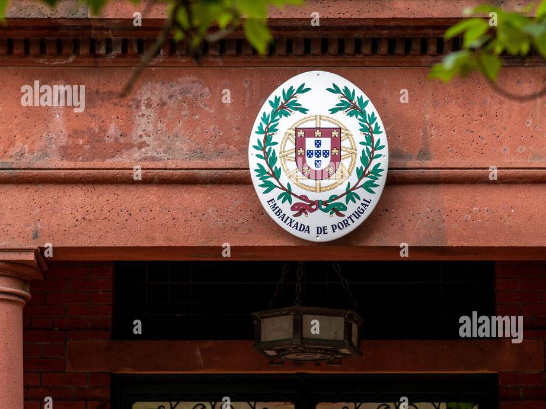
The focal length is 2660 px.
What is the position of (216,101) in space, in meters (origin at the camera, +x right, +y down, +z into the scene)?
(-0.39, -0.72, 18.54)

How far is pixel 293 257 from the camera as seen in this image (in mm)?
18626

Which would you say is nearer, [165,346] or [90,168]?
[90,168]

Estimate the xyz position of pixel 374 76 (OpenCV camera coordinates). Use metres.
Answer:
(0.71, -0.90, 18.60)

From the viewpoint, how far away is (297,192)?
58.4ft

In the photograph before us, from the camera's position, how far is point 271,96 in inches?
717

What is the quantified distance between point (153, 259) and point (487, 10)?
7231mm

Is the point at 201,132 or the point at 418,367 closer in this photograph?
the point at 201,132

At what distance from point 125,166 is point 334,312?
7.71 ft

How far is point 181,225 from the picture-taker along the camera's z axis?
718 inches

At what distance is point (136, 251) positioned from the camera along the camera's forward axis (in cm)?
1839

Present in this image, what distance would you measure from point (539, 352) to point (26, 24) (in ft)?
20.2

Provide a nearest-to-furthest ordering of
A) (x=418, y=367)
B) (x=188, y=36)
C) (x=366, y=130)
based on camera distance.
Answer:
1. (x=188, y=36)
2. (x=366, y=130)
3. (x=418, y=367)

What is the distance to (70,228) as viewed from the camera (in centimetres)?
1828

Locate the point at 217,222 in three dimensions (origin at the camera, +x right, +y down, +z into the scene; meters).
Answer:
(-0.38, 0.13, 18.23)

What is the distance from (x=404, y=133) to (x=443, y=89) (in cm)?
45

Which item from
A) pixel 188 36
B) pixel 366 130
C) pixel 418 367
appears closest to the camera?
pixel 188 36

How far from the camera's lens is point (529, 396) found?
2222 centimetres

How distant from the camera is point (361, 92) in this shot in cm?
1829

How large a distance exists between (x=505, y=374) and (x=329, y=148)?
512 cm

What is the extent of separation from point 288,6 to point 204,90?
87 cm

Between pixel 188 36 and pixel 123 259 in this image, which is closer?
pixel 188 36

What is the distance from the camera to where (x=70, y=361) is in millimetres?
22407
